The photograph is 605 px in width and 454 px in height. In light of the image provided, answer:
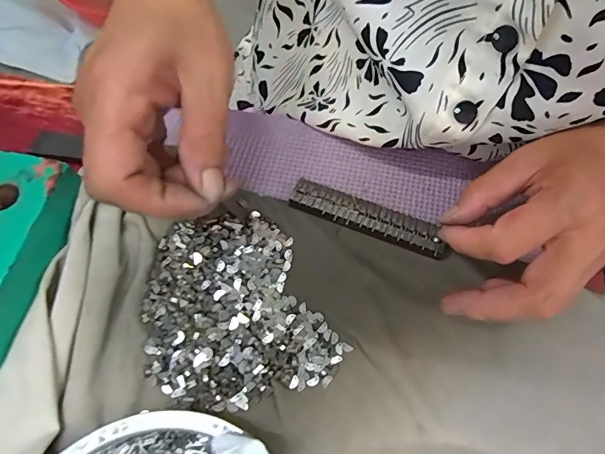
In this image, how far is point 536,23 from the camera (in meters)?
0.16

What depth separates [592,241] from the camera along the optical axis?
17.2 centimetres

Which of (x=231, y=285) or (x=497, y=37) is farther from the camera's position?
(x=231, y=285)

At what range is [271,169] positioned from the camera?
0.929 feet

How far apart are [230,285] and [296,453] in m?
0.09

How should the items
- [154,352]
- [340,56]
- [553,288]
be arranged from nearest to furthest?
1. [553,288]
2. [154,352]
3. [340,56]

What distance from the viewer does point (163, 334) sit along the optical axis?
0.23 meters

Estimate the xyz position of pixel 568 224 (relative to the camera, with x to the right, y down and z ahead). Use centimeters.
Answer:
(12.0, -0.1, 17.1)

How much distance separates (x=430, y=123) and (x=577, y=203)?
0.09 meters

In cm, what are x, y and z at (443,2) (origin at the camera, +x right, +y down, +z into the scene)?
(6.8, -10.7, 18.8)

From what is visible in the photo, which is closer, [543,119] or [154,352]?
[543,119]

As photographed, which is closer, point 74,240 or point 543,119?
point 543,119

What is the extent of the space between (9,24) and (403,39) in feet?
4.65

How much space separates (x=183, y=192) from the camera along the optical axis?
19.3 centimetres

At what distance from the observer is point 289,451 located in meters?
0.21

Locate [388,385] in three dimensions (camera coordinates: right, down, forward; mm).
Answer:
(46, 83, 217)

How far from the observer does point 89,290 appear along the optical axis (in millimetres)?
229

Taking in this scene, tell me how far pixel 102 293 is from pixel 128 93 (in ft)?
0.35

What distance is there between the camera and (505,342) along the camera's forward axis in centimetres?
21.9

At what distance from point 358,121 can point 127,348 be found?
0.602ft

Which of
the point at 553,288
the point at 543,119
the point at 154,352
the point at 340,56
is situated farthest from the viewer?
the point at 340,56

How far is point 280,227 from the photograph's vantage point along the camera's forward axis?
0.26 meters

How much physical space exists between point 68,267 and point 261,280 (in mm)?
94
